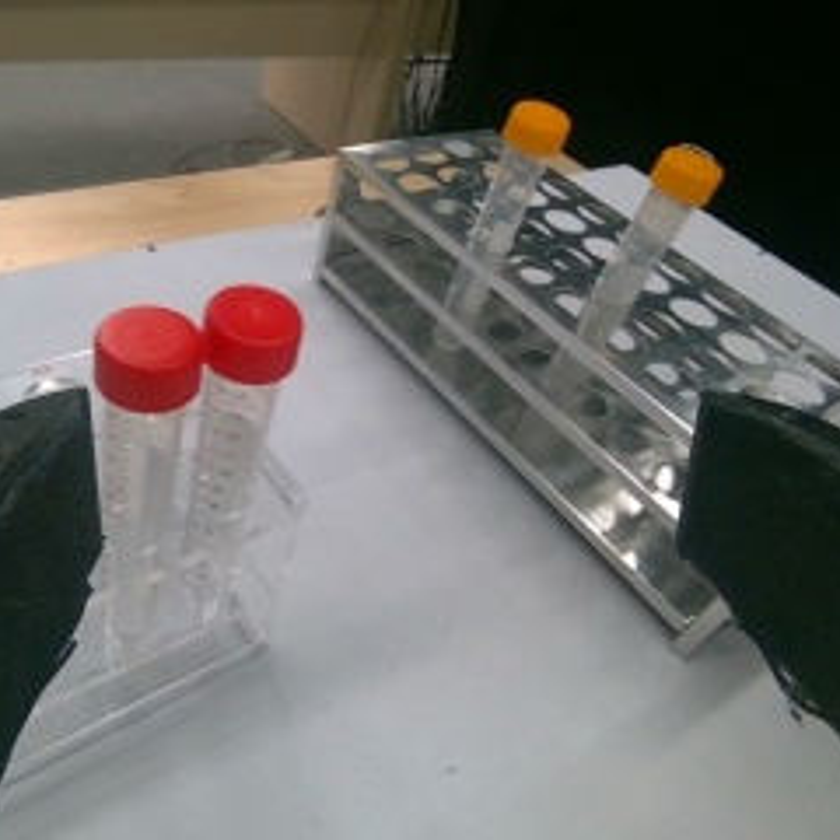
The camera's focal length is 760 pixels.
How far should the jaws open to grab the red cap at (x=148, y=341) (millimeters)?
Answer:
That'd be about 19 mm.
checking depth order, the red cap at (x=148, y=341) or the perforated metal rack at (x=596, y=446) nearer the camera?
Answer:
That's the red cap.
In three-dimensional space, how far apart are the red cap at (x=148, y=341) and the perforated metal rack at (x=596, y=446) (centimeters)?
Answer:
About 18.9 cm apart.
